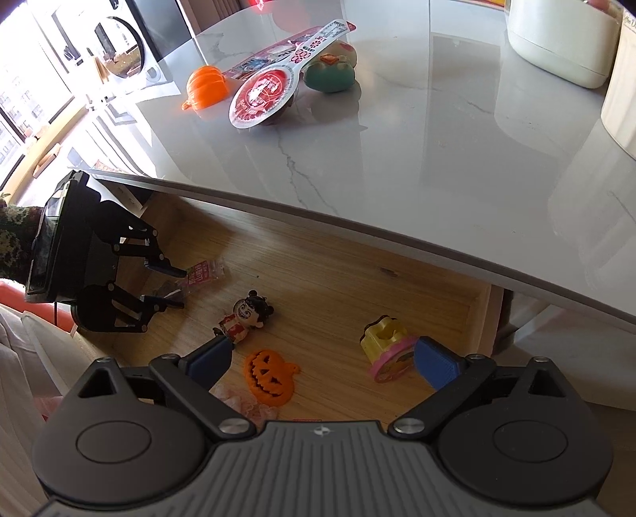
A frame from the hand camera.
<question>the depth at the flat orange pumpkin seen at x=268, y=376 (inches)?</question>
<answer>The flat orange pumpkin seen at x=268, y=376 sits about 9.7 in away.</answer>
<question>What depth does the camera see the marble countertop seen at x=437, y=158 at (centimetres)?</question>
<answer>The camera is 14.1 cm from the marble countertop seen at x=437, y=158.</answer>
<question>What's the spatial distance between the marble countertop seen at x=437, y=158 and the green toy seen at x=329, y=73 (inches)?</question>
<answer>The distance is about 3.8 in.</answer>
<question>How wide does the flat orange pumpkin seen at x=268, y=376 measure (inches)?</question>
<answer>About 1.9 in across.</answer>
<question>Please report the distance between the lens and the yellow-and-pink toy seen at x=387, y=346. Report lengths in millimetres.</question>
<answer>Around 220 mm.</answer>
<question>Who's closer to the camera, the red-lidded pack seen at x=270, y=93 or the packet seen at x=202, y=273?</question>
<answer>Pretty sure it's the red-lidded pack.</answer>
